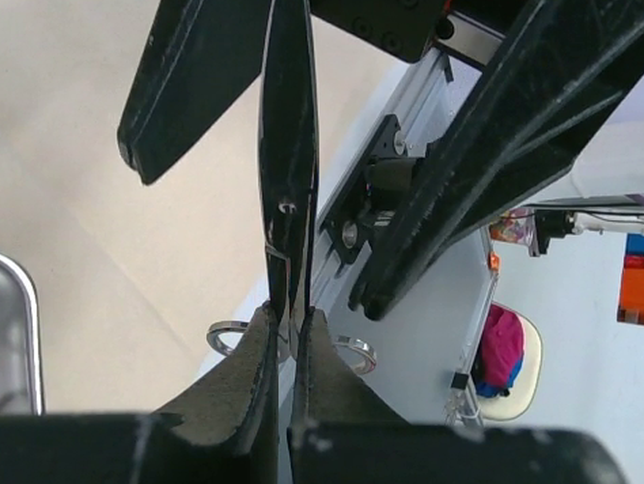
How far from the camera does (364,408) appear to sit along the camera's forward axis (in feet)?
0.259

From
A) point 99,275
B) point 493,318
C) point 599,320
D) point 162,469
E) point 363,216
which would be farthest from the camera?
point 599,320

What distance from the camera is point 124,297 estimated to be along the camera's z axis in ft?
1.118

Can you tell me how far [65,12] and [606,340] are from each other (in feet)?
9.053

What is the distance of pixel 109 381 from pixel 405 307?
47.0cm

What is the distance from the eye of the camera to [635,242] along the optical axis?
2662 millimetres

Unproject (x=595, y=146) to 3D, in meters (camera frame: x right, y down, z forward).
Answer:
(0.221, -0.077, 0.434)

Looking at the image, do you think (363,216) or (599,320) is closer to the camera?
(363,216)

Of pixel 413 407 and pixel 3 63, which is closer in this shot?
pixel 3 63

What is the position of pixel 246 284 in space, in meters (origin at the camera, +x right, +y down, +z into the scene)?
(-0.063, 0.036, 0.442)

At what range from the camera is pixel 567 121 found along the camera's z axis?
0.379 ft

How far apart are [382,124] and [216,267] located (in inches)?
12.32

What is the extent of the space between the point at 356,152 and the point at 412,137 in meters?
0.156

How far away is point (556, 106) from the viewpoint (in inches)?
3.76

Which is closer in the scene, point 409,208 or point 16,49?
point 409,208

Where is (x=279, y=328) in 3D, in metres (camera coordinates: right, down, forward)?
(-0.010, 0.021, 0.127)

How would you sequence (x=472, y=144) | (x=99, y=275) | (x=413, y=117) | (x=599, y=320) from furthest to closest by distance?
(x=599, y=320) > (x=413, y=117) > (x=99, y=275) > (x=472, y=144)

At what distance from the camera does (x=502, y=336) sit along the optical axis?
1.436m

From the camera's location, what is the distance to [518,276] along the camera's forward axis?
2.838 m

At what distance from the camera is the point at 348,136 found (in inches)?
22.62

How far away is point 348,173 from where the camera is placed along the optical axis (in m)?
0.575

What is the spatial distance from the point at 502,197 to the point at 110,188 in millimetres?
265

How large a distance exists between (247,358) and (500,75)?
0.227ft
